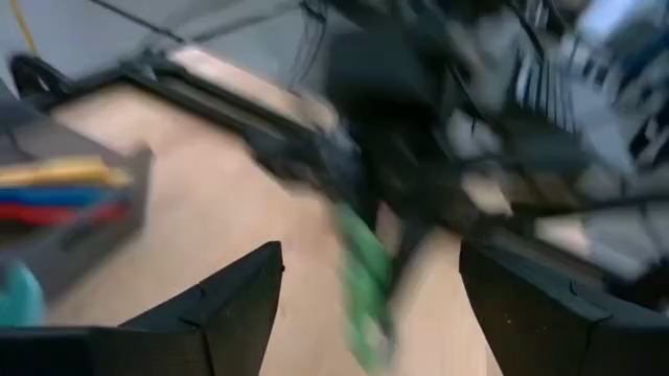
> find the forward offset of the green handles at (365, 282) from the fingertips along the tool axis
about 1.5in
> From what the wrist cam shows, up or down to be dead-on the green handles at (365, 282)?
down
